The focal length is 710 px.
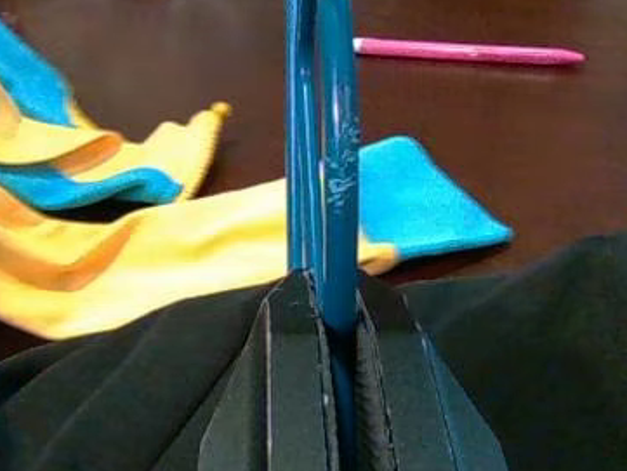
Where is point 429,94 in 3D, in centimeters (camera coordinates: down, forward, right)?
(-8.0, 39.8, 6.5)

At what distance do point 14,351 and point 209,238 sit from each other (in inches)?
3.69

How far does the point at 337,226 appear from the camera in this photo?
85mm

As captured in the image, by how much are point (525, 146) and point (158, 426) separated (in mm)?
272

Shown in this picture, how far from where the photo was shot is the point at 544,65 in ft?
1.33

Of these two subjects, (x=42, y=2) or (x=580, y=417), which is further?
(x=42, y=2)

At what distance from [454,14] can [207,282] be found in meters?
0.28

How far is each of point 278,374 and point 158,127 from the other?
1.109 ft

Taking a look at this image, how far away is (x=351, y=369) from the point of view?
0.297 feet

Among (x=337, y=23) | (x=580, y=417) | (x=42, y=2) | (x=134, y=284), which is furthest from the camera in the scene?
(x=42, y=2)

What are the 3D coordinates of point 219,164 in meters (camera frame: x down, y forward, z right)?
(-0.039, 0.370, -0.051)

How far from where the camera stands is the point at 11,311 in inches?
10.34

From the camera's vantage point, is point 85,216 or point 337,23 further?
point 85,216

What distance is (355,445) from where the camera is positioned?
0.08 m

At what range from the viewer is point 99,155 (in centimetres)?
35.2

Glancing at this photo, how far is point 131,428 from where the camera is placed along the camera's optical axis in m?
0.13

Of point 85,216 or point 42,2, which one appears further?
point 42,2

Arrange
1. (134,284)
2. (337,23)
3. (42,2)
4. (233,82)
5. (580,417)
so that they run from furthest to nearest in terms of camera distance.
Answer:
(42,2) → (233,82) → (134,284) → (580,417) → (337,23)

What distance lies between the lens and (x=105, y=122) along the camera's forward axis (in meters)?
0.42

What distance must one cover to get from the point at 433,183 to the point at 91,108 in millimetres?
231

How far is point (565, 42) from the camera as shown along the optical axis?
0.42m

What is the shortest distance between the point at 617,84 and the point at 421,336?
346 mm

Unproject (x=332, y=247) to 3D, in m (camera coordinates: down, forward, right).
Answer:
(0.001, 0.087, 0.002)
